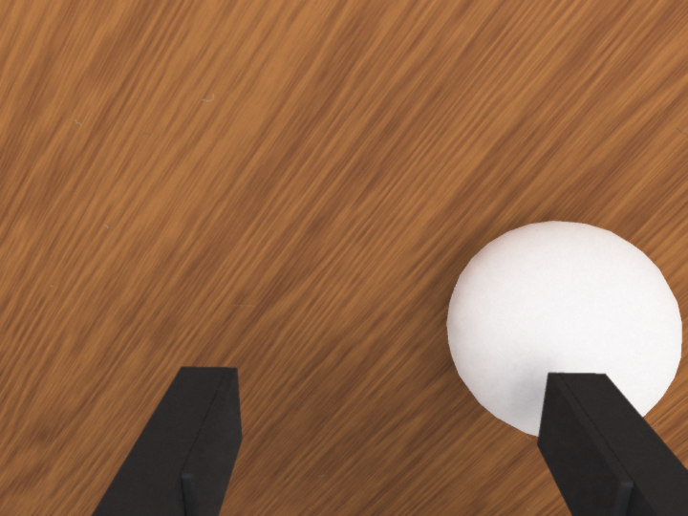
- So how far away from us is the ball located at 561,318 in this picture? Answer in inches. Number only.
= 5
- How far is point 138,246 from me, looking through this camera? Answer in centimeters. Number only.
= 20
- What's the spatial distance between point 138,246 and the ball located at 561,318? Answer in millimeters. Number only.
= 151
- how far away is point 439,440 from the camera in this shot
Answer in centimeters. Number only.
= 22
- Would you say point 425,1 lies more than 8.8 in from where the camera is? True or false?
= false
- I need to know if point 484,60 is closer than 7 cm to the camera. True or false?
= false
